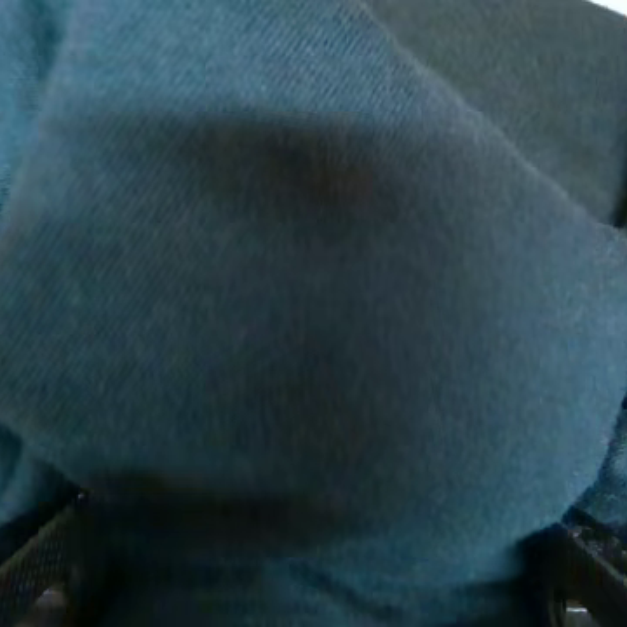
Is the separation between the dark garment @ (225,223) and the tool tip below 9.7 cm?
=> yes
